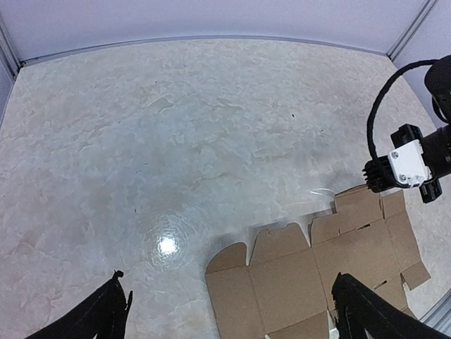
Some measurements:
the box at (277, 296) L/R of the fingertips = right
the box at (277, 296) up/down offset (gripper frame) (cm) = down: 20
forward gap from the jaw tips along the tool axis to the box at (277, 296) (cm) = 13
